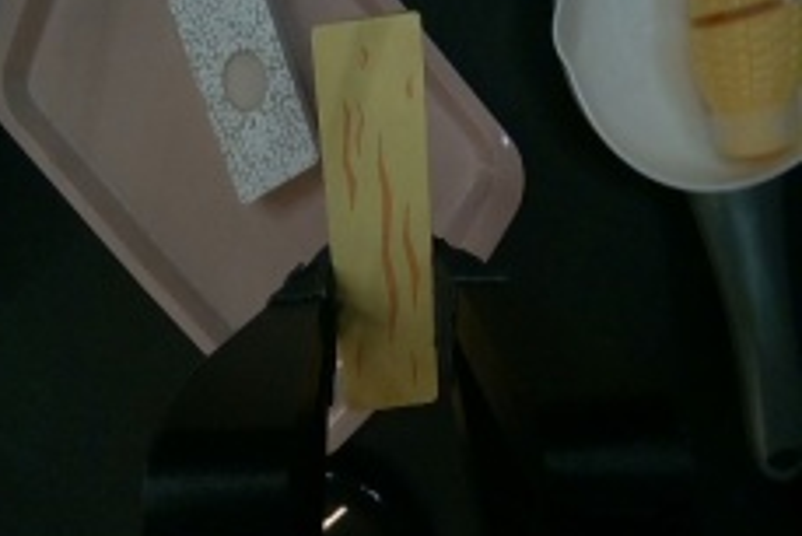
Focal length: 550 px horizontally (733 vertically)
To grasp the egg block, the gripper must open about 2.3 centimetres.
The rice sits 21.6 centimetres from the camera.
